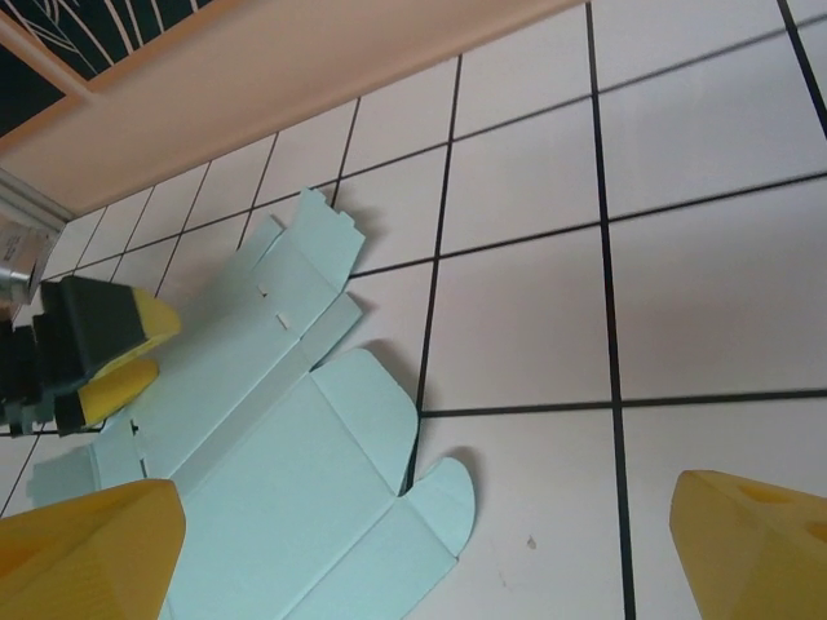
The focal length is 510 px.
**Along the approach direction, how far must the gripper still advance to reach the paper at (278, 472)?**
15.9 cm.

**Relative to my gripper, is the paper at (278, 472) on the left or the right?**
Should be left.

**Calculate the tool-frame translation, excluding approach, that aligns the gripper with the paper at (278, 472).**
Move 8.2 cm to the left and 14.4 cm down.

